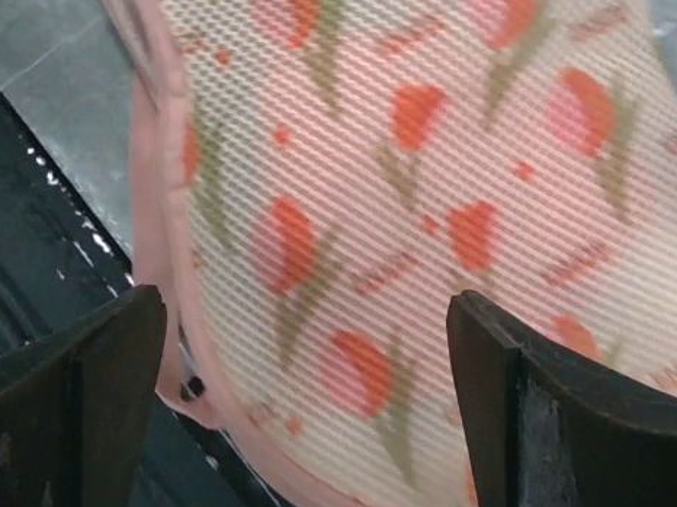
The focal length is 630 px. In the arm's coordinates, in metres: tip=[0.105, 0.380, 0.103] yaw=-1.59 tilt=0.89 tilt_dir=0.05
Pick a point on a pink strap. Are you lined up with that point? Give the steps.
Pink strap: pixel (153, 250)
Where the gripper would land, going straight down: (324, 289)
Gap right in the image ~ -0.065 m
Gap up in the image ~ 0.011 m
Image right, in the arm's axes = (cos(yaw), sin(yaw)) = (cos(-1.59), sin(-1.59)) = (-0.019, -1.000)
Image up, in the arm's axes = (-sin(yaw), cos(yaw)) = (1.000, -0.019)
Move = gap right * image right + gap up * image up = -0.065 * (-0.019, -1.000) + 0.011 * (1.000, -0.019) = (0.012, 0.065) m
Target = tip + move = (0.105, 0.380) + (0.012, 0.065) = (0.117, 0.445) m
Length of the move = sqrt(0.012**2 + 0.065**2) = 0.066 m
Lined up (within 0.02 m)? 0.066 >= 0.02, so no
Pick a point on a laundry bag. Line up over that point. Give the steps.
Laundry bag: pixel (414, 141)
Where the gripper would land, going straight down: (324, 289)
Gap right in the image ~ 0.028 m
Gap up in the image ~ 0.047 m
Image right, in the arm's axes = (cos(yaw), sin(yaw)) = (cos(-1.59), sin(-1.59)) = (-0.019, -1.000)
Image up, in the arm's axes = (-sin(yaw), cos(yaw)) = (1.000, -0.019)
Move = gap right * image right + gap up * image up = 0.028 * (-0.019, -1.000) + 0.047 * (1.000, -0.019) = (0.046, -0.029) m
Target = tip + move = (0.105, 0.380) + (0.046, -0.029) = (0.151, 0.351) m
Length of the move = sqrt(0.046**2 + (-0.029)**2) = 0.054 m
Lined up to begin with (within 0.02 m)? 0.054 >= 0.02, so no
